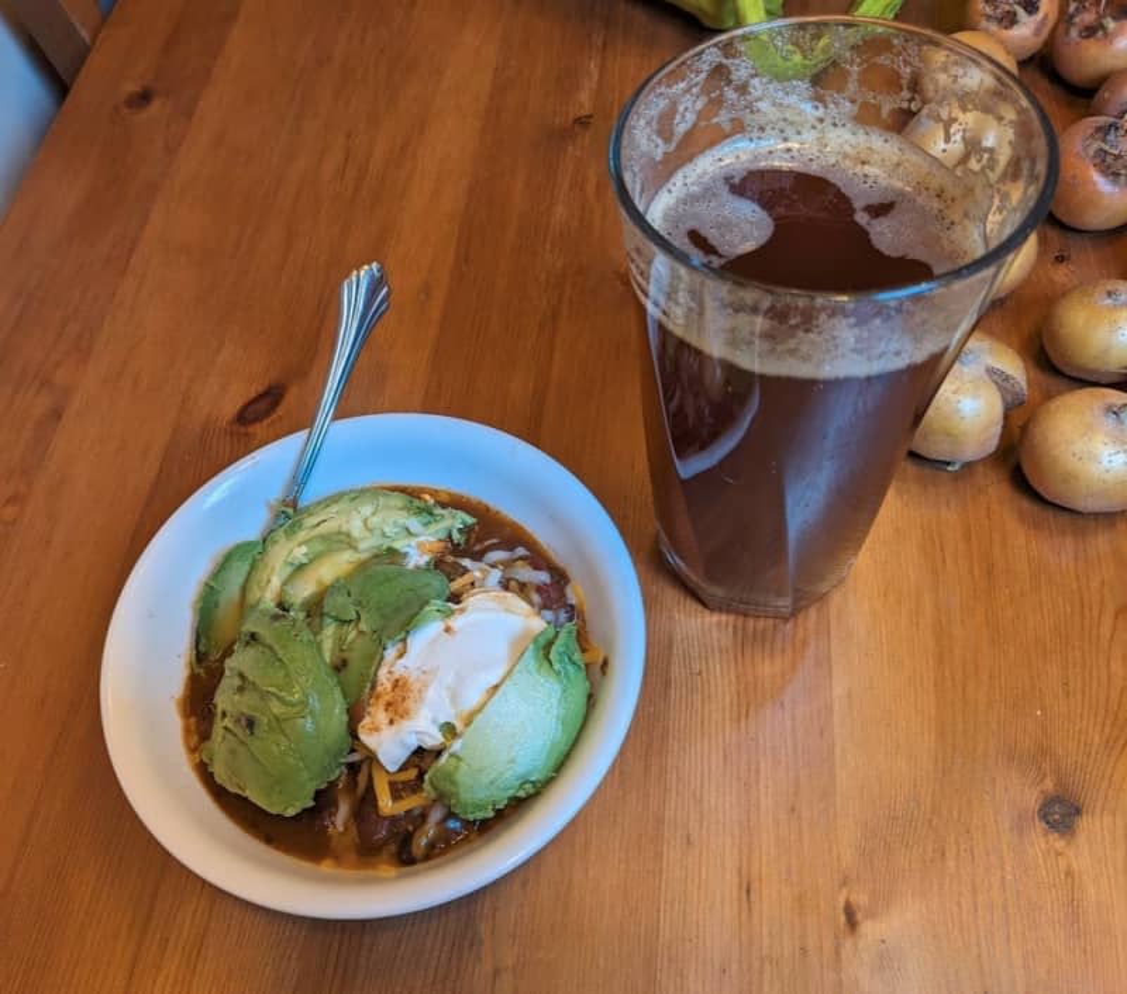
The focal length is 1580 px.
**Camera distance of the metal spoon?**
Roughly 45.6 centimeters from the viewpoint.

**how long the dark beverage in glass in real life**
14.2 centimeters end to end.

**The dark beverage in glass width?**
About 8.4 centimeters, judging by the image.

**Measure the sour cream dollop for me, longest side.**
Roughly 5.2 centimeters at its longest.

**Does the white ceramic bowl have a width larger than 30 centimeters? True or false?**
False.

